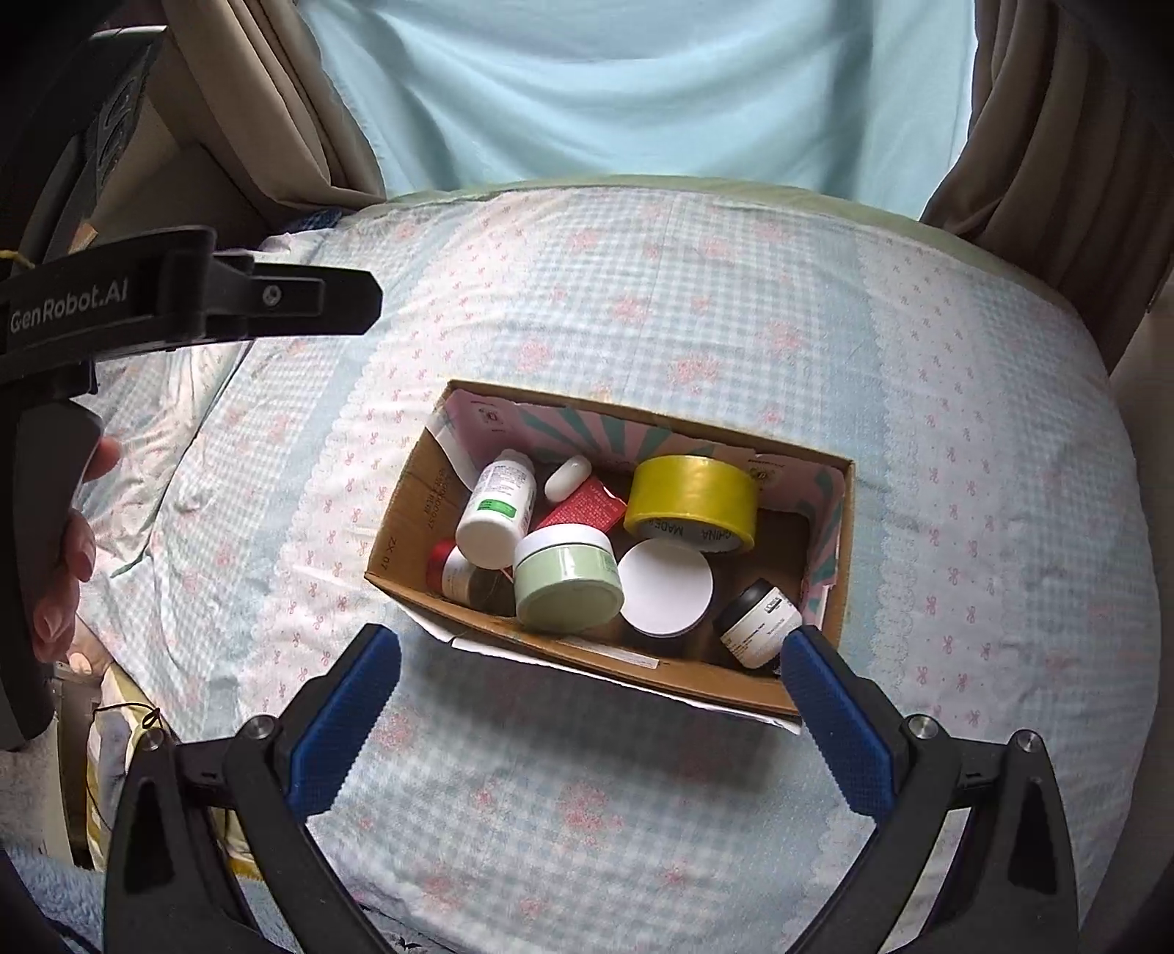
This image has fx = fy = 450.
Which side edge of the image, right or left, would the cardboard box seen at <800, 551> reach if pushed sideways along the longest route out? Left.
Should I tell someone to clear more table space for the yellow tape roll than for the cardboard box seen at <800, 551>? No.
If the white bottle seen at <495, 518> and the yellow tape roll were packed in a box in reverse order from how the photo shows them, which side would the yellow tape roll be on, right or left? Left.
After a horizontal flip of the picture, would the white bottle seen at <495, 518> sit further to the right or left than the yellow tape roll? Right.
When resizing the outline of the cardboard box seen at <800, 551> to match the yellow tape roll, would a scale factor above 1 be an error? Yes.
